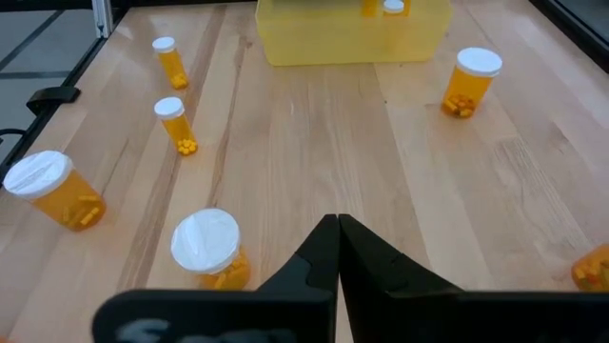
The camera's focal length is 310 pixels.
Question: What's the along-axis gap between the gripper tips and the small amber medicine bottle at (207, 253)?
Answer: roughly 6.9 centimetres

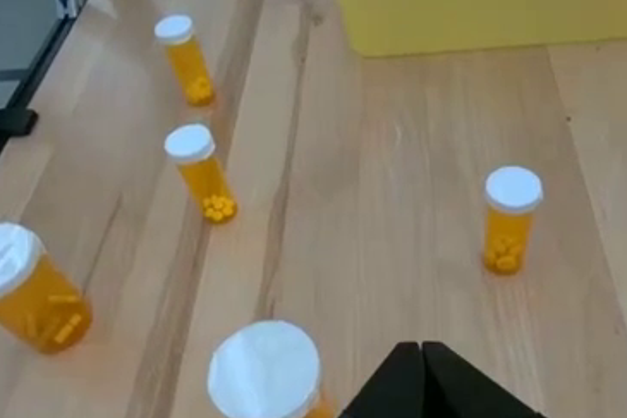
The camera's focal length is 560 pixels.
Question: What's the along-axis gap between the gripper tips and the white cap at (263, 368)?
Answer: roughly 9.5 centimetres

